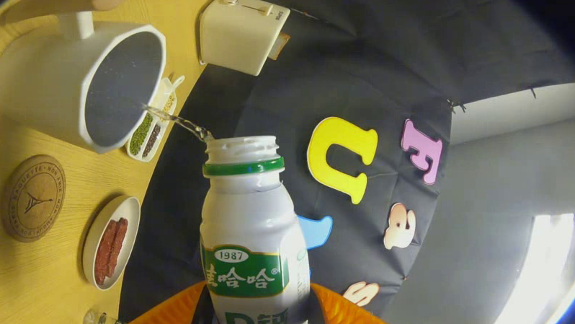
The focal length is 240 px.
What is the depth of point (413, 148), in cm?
104.0
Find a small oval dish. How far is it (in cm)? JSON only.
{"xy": [111, 241], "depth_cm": 34.8}
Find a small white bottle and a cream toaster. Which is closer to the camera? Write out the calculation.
Small white bottle: pixel (251, 241), depth ~ 9.8 cm
Cream toaster: pixel (238, 31), depth ~ 36.7 cm
Comparison: 9.8 < 36.7
Answer: small white bottle
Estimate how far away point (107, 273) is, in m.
0.356
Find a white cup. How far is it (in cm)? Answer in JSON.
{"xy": [83, 86], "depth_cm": 5.3}
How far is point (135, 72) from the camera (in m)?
0.107
